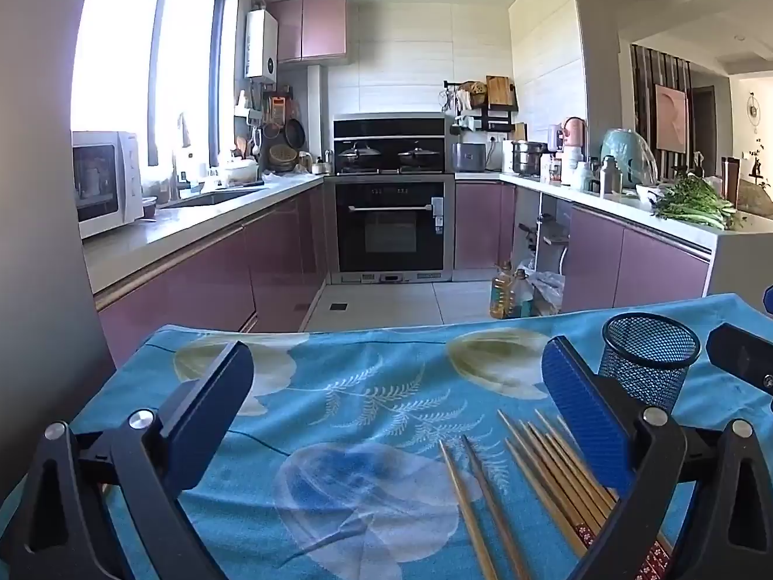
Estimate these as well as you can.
<question>Determine whether the blue cloth or the built-in oven near (394,228) is closer to the camera.</question>
<answer>the blue cloth</answer>
<question>Give your best guess for how wide the built-in oven near (394,228) is.</question>
<answer>82.7 cm</answer>
<question>From the camera, how far is the wooden chopstick near (498,516)?</question>
<answer>18.3 cm</answer>
